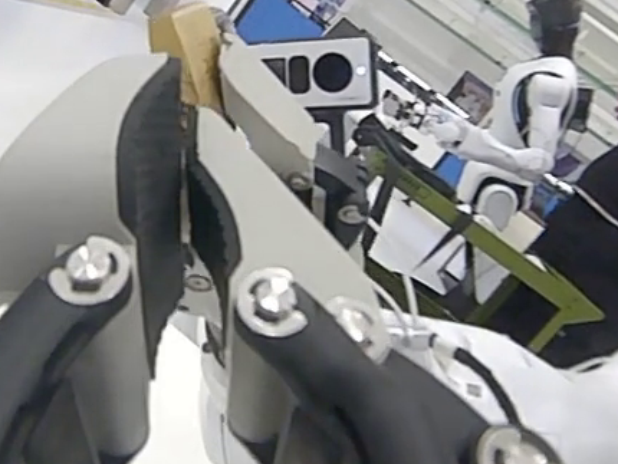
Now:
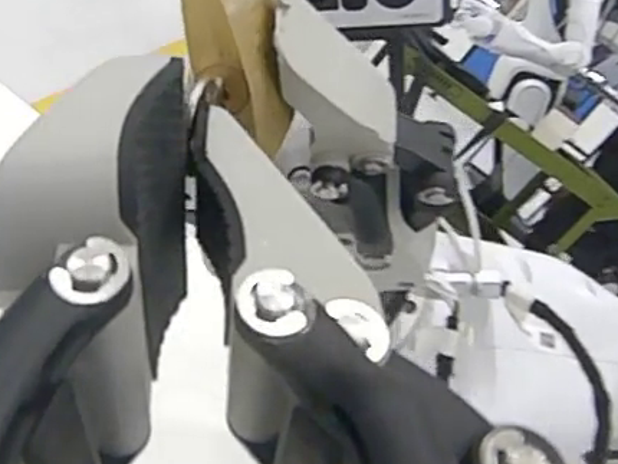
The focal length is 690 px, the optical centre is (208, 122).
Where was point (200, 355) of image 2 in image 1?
[169, 431]
